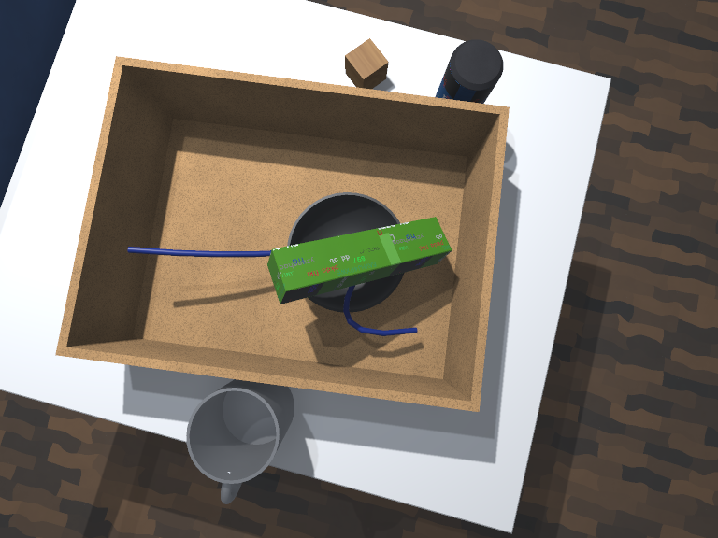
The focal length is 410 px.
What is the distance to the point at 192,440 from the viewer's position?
0.396m

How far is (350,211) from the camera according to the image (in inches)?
19.60

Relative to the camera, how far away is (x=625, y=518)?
118.4 centimetres

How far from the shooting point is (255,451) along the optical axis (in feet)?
1.521

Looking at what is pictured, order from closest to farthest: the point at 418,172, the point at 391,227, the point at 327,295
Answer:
the point at 391,227 < the point at 327,295 < the point at 418,172

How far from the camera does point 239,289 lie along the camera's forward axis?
19.93 inches

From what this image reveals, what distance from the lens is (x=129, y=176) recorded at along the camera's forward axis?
446mm

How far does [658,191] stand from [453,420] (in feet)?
3.940

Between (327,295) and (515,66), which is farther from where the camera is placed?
(515,66)

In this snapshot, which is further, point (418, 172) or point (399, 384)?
point (418, 172)

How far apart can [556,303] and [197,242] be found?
1.495ft

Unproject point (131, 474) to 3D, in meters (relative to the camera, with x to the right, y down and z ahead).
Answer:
(-0.653, 0.589, 1.171)

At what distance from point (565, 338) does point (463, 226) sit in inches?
36.02

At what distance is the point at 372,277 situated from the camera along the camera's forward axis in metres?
0.420

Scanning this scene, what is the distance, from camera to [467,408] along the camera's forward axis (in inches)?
15.09

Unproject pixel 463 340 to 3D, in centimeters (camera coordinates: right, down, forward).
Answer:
(11.1, 7.6, 43.5)

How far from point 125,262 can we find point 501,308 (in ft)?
1.473

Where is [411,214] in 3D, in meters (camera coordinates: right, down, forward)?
(0.067, -0.069, 0.519)

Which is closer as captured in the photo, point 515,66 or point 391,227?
point 391,227

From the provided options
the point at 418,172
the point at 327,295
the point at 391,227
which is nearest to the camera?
the point at 391,227

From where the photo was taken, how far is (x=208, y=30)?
1.771 feet

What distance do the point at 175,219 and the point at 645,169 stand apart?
138.4cm

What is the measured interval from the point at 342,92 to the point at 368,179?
13.2cm
